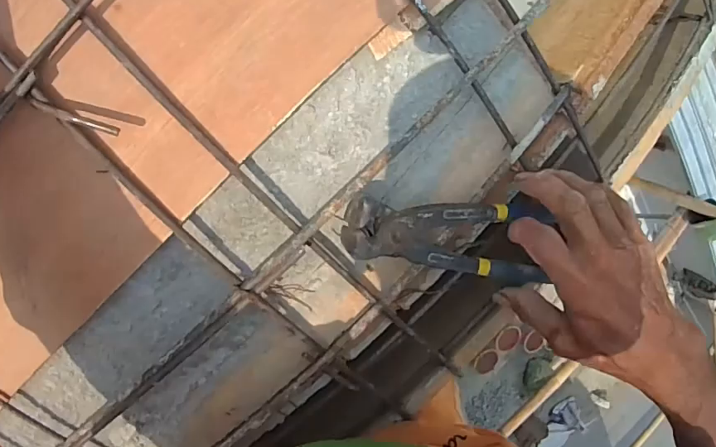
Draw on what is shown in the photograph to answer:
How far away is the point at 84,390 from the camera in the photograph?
0.297 meters

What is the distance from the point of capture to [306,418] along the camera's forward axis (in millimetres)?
359

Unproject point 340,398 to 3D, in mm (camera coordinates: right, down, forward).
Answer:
(-11, 129, 360)

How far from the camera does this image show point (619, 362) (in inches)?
10.90

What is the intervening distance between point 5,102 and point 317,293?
0.720 feet

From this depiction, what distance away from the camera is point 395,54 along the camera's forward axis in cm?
29.1

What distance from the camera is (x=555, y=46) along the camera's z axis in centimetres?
39.9

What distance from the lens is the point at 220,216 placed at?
0.951 ft

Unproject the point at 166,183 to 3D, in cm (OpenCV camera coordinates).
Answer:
(-10.4, -2.0, 26.2)

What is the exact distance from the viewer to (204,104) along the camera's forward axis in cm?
25.2

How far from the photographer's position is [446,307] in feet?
1.349

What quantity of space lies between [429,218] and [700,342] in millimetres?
202

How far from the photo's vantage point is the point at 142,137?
9.73 inches

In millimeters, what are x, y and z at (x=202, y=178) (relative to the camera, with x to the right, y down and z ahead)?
(-84, -24, 266)
